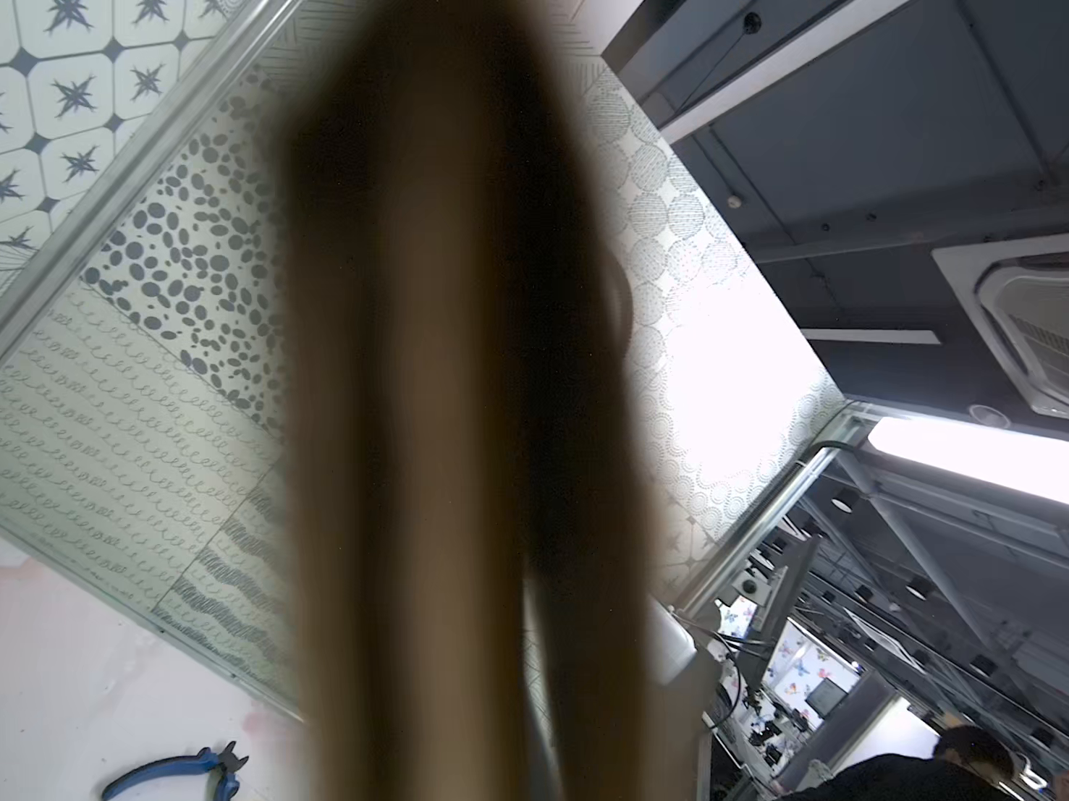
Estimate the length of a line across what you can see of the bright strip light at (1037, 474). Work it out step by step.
Real span ≈ 7.2 cm
Opposite edges: (1032, 494), (1047, 438)
Apparent span = √((1047 - 1032)² + (494 - 438)²) = 58 px
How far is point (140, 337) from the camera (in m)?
0.638
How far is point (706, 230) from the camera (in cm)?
74.7
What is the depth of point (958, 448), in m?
0.676
